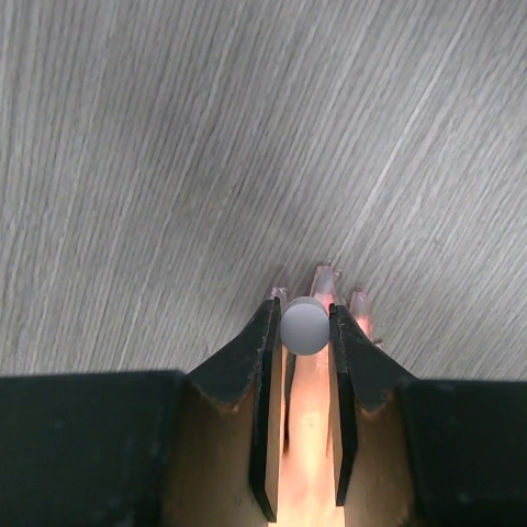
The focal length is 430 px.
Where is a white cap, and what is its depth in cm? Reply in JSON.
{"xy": [304, 321], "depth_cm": 12.5}
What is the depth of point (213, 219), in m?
0.172
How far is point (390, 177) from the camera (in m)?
0.168
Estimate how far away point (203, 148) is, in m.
0.160
